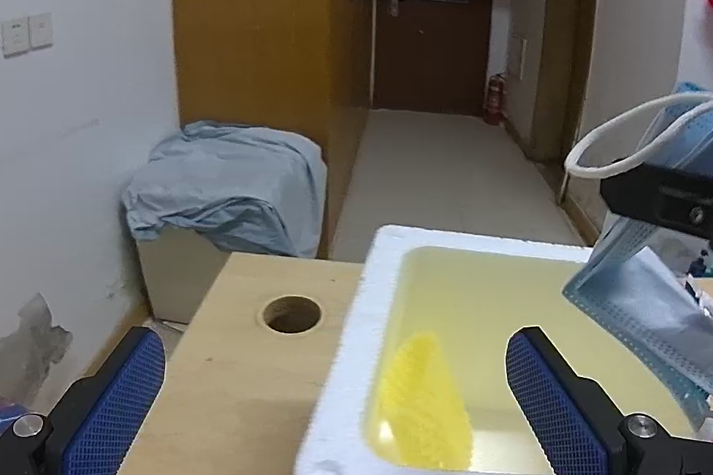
For the grey cloth @ (x=251, y=188) versus the blue face mask in the camera frame, the vertical direction is up.
The depth of the blue face mask relative to the grey cloth @ (x=251, y=188), from the camera's perspective: closer.
Horizontal centring requires the blue face mask to move toward the left.
Carrying the grey cloth @ (x=251, y=188) to the blue face mask means a horizontal move to the right in the frame.
